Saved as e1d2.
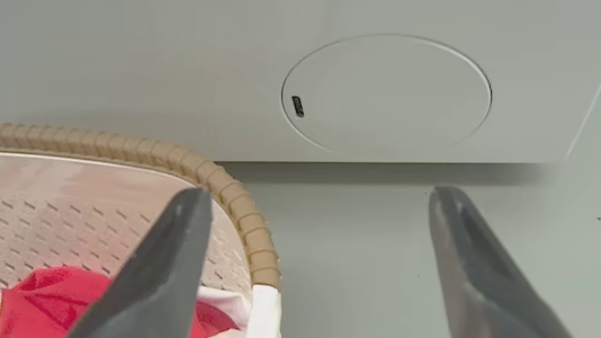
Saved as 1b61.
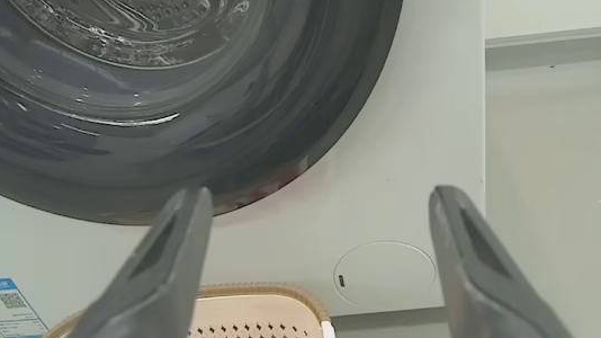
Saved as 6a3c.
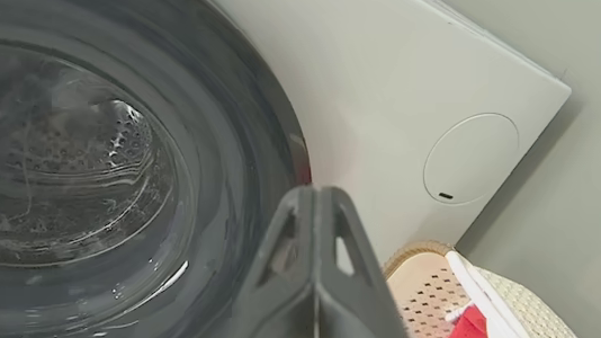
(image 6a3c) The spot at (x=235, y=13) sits 43.5 centimetres from the camera.
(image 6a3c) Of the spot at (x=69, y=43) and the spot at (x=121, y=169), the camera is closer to the spot at (x=69, y=43).
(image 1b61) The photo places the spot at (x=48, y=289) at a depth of 65.7 centimetres.
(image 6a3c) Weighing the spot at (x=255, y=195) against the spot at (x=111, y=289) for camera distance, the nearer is the spot at (x=255, y=195).
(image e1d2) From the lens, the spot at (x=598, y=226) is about 30.9 centimetres away.
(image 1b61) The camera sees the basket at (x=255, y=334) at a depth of 57.2 centimetres.
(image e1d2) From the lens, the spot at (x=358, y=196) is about 35.4 centimetres away.
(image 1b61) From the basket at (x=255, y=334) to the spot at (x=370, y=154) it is 22.3 centimetres.
